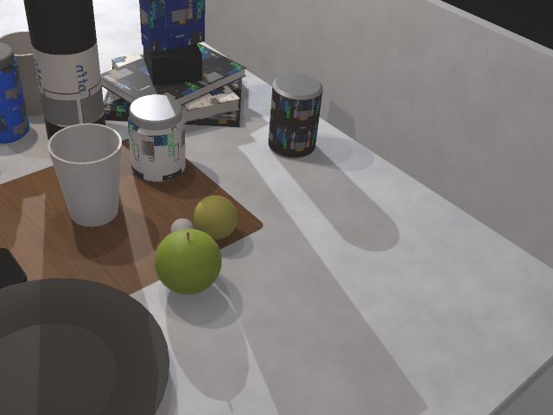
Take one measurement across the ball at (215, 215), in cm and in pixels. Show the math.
Actual size ≈ 5.5 cm
Endpoints: (197, 204), (234, 227)
Apparent size = sqrt((234 - 197)^2 + (227 - 204)^2) = 44 px
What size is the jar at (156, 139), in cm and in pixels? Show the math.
Actual size ≈ 11.9 cm
Endpoints: (155, 95), (157, 181)
Apparent size = sqrt((157 - 155)^2 + (181 - 95)^2) = 86 px
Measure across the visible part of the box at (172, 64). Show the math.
Actual size ≈ 8.7 cm
Endpoints: (146, 65), (202, 63)
Apparent size = sqrt((202 - 146)^2 + (65 - 63)^2) = 56 px
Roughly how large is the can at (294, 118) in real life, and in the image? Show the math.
Actual size ≈ 12.6 cm
Endpoints: (292, 158), (298, 73)
Apparent size = sqrt((298 - 292)^2 + (158 - 73)^2) = 85 px
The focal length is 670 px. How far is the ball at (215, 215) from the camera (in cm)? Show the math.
Depth = focal length * actual size / apparent size = 670 * 5.5 / 44 = 83.8 cm
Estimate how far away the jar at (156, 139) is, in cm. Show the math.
Depth = focal length * actual size / apparent size = 670 * 11.9 / 86 = 92.7 cm
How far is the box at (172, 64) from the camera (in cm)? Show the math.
Depth = focal length * actual size / apparent size = 670 * 8.7 / 56 = 104.1 cm
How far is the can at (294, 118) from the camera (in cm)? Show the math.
Depth = focal length * actual size / apparent size = 670 * 12.6 / 85 = 99.3 cm
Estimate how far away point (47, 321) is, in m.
0.735
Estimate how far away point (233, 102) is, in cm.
106.6
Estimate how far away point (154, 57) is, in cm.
101.7
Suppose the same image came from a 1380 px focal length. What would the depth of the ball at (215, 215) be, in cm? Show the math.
Depth = focal length * actual size / apparent size = 1380 * 5.5 / 44 = 172.5 cm
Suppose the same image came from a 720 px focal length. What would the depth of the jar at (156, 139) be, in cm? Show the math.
Depth = focal length * actual size / apparent size = 720 * 11.9 / 86 = 99.6 cm
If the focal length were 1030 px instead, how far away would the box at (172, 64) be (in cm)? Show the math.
Depth = focal length * actual size / apparent size = 1030 * 8.7 / 56 = 160.0 cm
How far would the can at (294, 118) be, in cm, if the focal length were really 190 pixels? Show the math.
Depth = focal length * actual size / apparent size = 190 * 12.6 / 85 = 28.2 cm
